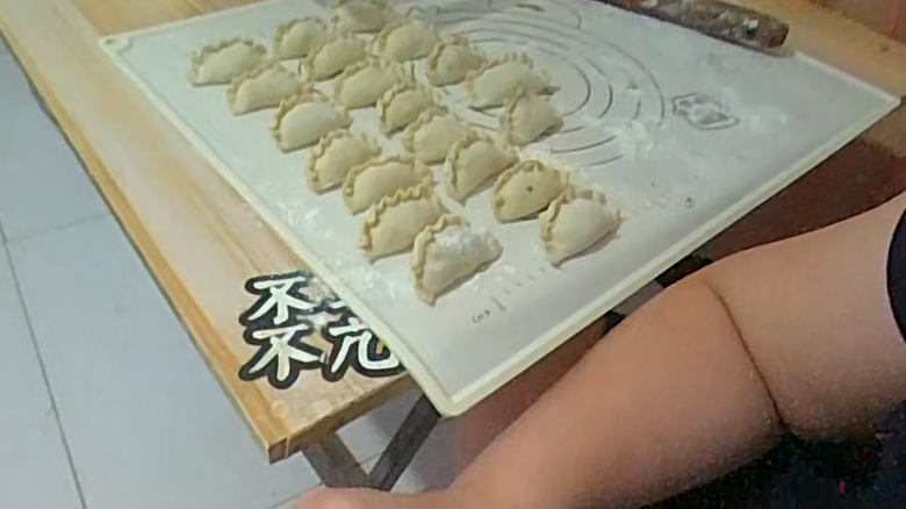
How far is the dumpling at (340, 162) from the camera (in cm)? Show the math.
Endpoints: (310, 188), (373, 138)
Real span ≈ 4.9 cm
Span in the image = sqrt((373 - 310)^2 + (188 - 138)^2) = 80 px
Focal length ≈ 700 px
Distance from the camera = focal length * real span / span in the image = 700 * 4.9 / 80 = 42.9 cm
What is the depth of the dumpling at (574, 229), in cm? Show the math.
Endpoints: (548, 259), (616, 208)
Real span ≈ 4.9 cm
Span in the image = sqrt((616 - 548)^2 + (259 - 208)^2) = 85 px
Distance from the camera = focal length * real span / span in the image = 700 * 4.9 / 85 = 40.4 cm
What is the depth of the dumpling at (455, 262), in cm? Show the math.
Endpoints: (415, 290), (494, 235)
Real span ≈ 5.1 cm
Span in the image = sqrt((494 - 415)^2 + (290 - 235)^2) = 96 px
Distance from the camera = focal length * real span / span in the image = 700 * 5.1 / 96 = 37.2 cm
